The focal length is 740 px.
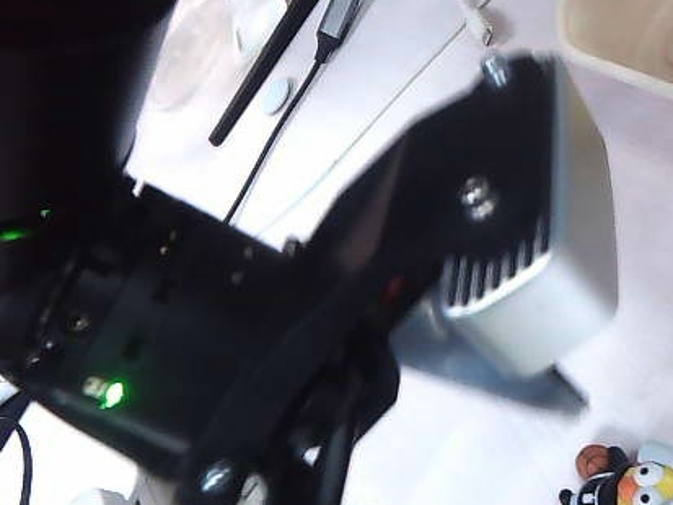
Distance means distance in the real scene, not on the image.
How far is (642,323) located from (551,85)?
7.66 inches

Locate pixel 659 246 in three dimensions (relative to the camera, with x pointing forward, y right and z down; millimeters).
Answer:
(308, 138, -3)

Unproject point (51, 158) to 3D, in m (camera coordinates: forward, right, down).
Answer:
(0.134, -0.049, -0.016)

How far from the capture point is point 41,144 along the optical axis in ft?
0.423

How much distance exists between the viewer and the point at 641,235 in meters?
0.316

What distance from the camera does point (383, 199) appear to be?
5.92 inches

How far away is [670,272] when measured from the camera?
0.982 ft

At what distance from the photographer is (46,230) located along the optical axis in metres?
0.152

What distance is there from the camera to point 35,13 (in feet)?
0.370

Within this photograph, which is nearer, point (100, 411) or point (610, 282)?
point (610, 282)

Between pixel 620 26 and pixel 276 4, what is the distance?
1.213 feet

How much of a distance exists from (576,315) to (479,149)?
1.41 inches

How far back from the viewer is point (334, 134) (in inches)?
20.47

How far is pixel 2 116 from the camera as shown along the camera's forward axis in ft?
0.394

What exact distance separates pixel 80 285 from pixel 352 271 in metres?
0.061

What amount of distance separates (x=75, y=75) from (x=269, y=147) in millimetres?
459

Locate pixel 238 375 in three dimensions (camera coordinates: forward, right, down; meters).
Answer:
(0.164, -0.021, 0.027)

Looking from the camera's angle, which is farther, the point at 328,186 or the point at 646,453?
the point at 328,186

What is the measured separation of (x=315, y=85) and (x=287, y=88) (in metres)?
0.032

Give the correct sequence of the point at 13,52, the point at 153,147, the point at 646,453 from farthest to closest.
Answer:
the point at 153,147, the point at 646,453, the point at 13,52

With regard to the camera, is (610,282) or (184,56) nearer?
(610,282)

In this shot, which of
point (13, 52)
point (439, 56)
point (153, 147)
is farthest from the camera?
point (153, 147)

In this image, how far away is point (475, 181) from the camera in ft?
0.422
